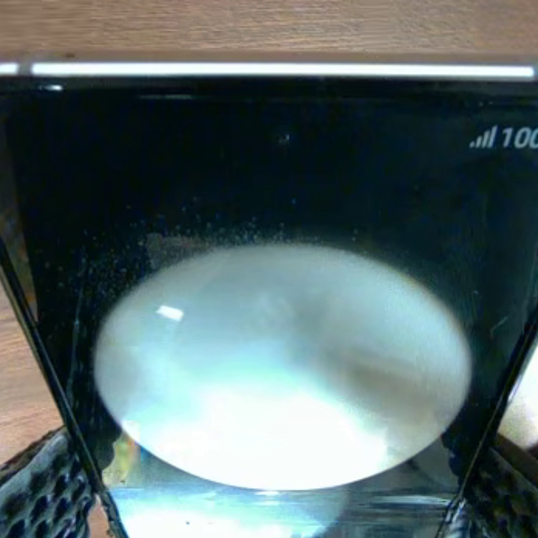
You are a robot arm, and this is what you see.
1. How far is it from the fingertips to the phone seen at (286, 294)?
0.043 m.
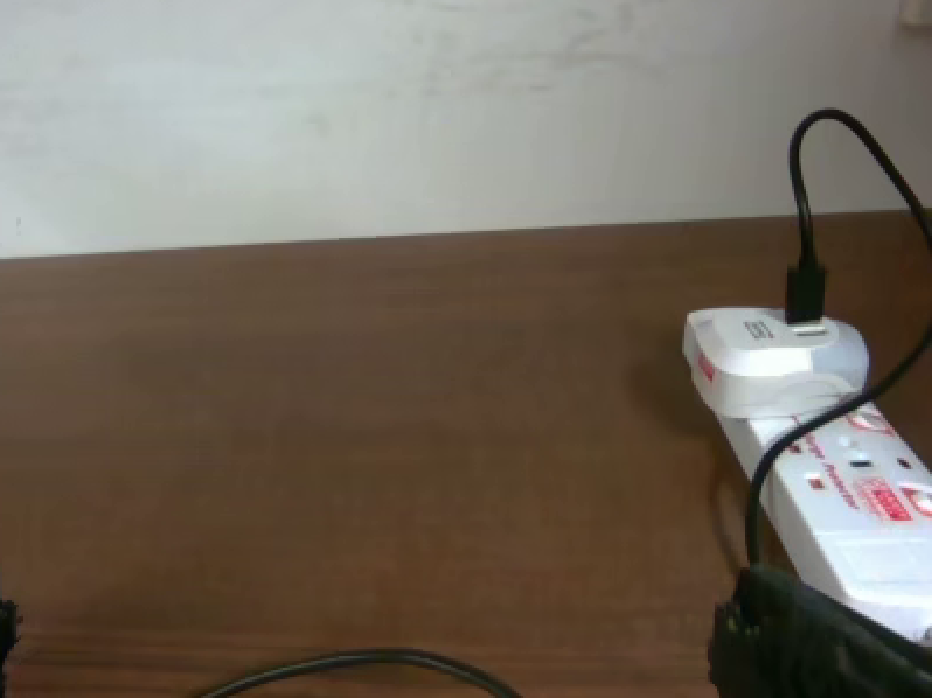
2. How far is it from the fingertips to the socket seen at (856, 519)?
0.275 m.
